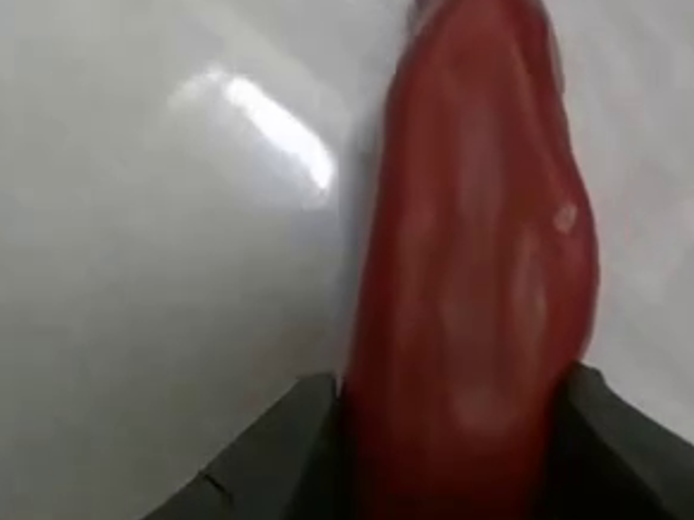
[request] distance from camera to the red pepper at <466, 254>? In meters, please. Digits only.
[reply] 0.099
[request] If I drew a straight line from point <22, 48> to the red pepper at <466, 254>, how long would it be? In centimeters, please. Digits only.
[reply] 7.9
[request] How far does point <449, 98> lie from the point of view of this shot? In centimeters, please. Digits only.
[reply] 10.3
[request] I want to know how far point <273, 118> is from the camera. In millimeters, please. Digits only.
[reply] 128
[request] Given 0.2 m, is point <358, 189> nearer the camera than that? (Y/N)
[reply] Y
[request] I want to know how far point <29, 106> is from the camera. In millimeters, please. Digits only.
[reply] 125
